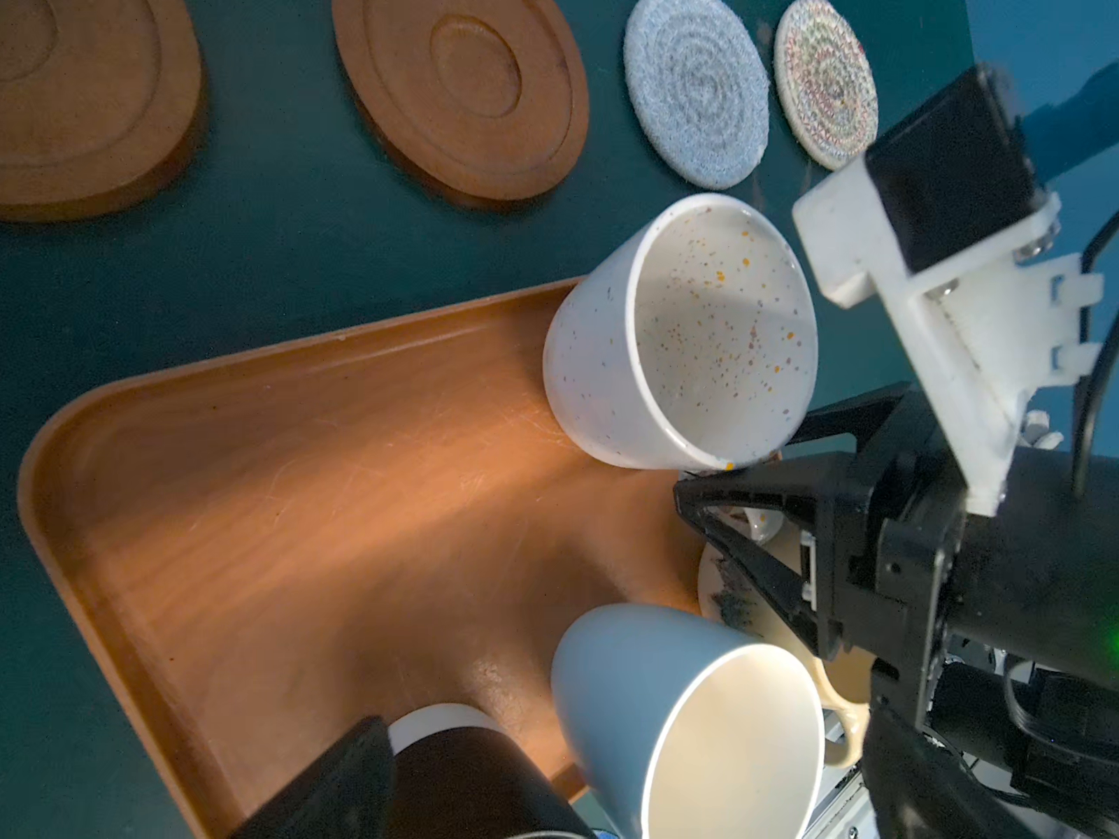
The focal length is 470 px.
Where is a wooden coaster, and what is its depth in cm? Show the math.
Position in the image: (468, 80)
Edge pixels: (357, 103), (588, 103)
Span in the image = 588 − 357 = 231 px
True span ≈ 10.1 cm
Distance from the camera = focal length × true span ÷ span in the image = 470 × 10.1 ÷ 231 = 20.5 cm
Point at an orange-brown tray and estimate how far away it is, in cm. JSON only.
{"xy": [328, 531], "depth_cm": 18.3}
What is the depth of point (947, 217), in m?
0.105
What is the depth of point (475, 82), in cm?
20.5
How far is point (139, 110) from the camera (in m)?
0.150
